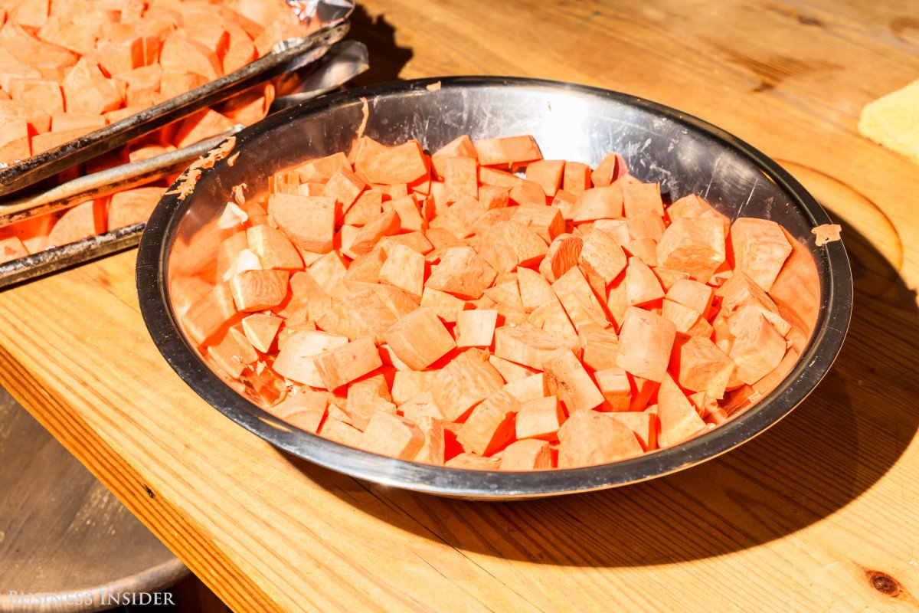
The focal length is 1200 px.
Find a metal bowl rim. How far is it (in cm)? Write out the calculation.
Pixel: (495, 479)
Edge pixels: (147, 324), (842, 341)
Size in pixels = √((842 − 147)² + (341 − 324)²) = 695 px
Actual size ≈ 38.0 cm
Depth = focal length × actual size ÷ size in pixels = 1200 × 38.0 ÷ 695 = 65.6 cm
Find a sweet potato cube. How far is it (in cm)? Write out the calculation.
Pixel: (594, 440)
Edge pixels: (559, 440), (637, 439)
Size in pixels = √((637 − 559)² + (440 − 439)²) = 78 px
Actual size ≈ 4.4 cm
Depth = focal length × actual size ÷ size in pixels = 1200 × 4.4 ÷ 78 = 67.7 cm
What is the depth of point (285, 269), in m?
0.812
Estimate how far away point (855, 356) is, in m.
0.836
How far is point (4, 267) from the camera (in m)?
0.856
